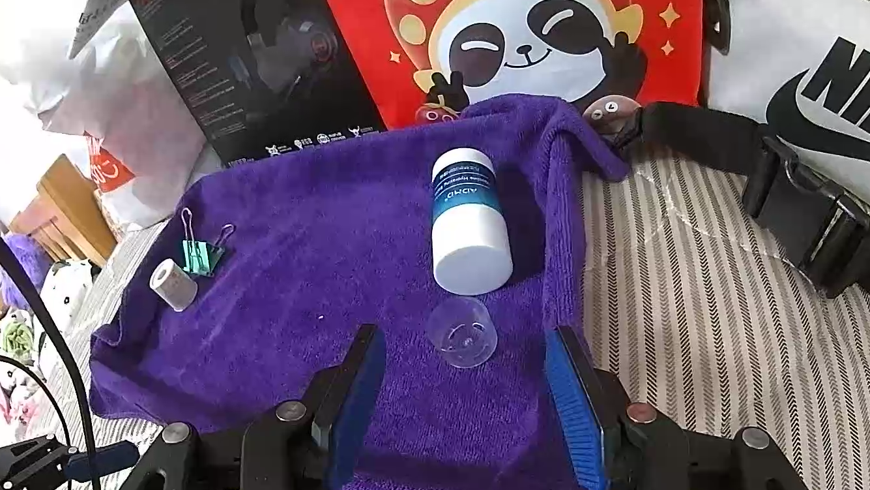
Guess how far the black box seen at (250, 44) is from the lens. [meters] No need to be exact.
=> 0.26
the white bottle seen at (468, 223), width
[meters] No need to be exact.
=> 0.03
what is distance between the white bottle seen at (468, 223) and the black box seen at (250, 44)
[meters] No need to be exact.
=> 0.24
